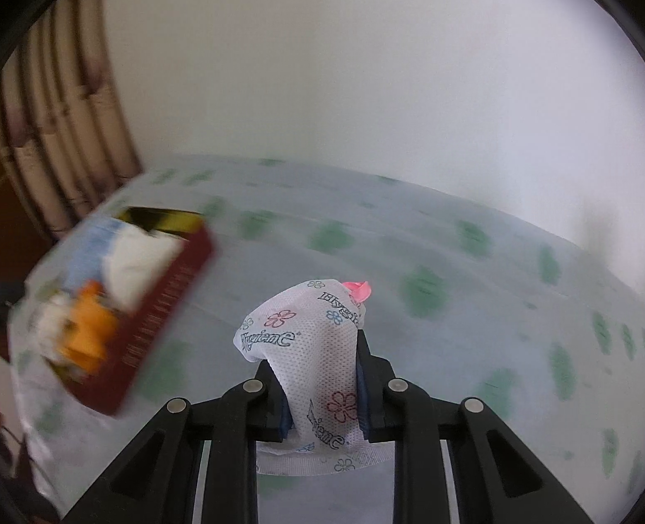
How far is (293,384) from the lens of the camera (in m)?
0.077

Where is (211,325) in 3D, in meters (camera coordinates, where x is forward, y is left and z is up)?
(0.223, 0.107, -0.060)

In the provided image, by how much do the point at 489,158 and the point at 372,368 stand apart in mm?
329

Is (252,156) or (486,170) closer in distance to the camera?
(486,170)

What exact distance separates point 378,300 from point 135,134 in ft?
2.880

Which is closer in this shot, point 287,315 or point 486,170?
point 287,315

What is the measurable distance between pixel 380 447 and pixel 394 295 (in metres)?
0.163

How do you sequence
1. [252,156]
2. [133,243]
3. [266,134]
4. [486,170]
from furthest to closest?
[252,156], [266,134], [486,170], [133,243]

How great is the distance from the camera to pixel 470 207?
1.048ft

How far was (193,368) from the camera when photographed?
19.2 cm

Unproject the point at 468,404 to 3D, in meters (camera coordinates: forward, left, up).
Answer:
(0.060, -0.045, -0.043)

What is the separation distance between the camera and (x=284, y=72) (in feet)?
1.030

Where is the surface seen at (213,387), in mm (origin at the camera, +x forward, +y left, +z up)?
(180, 92, -104)

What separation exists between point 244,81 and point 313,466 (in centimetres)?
49.9

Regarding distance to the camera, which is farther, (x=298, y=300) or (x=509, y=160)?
(x=509, y=160)

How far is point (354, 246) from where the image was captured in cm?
28.6

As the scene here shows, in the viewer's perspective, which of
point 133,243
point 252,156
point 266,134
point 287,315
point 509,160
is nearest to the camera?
point 287,315

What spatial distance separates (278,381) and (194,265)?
0.223 metres

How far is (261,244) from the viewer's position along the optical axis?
297 millimetres

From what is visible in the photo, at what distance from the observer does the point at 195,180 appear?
43.0 centimetres

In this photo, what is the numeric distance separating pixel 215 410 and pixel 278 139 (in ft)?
1.434

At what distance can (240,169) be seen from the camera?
0.435 metres

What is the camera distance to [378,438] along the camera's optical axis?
2.36 inches
